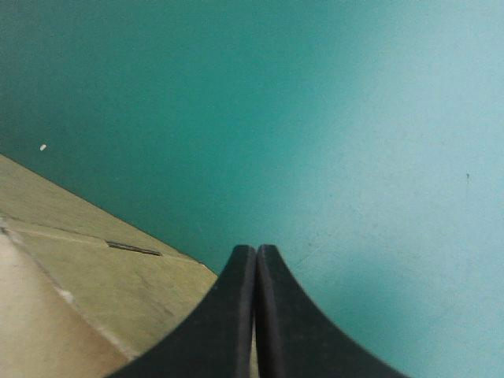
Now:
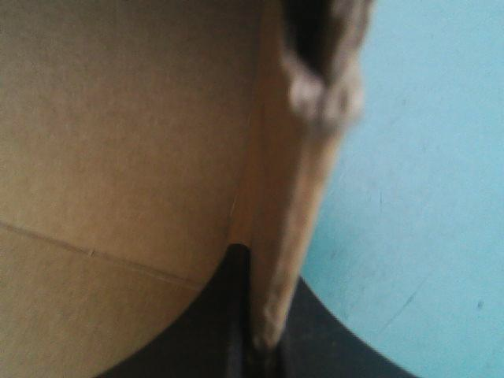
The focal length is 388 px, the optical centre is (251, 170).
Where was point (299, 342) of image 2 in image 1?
on the gripper
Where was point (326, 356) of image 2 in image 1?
on the gripper
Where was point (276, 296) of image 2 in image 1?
on the gripper
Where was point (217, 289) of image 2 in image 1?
on the gripper
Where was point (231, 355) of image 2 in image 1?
on the gripper
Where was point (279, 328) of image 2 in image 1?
on the gripper
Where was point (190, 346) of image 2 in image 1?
on the gripper
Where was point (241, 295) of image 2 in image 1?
on the gripper
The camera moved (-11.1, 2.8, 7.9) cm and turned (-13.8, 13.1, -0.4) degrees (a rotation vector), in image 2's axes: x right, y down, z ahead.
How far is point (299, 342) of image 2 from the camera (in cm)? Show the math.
Match in image 1: it moves with the camera, so can't triangulate
Depth ≈ 7.0 cm
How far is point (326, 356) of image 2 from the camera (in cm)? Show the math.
Match in image 1: it moves with the camera, so can't triangulate
Depth ≈ 6.5 cm
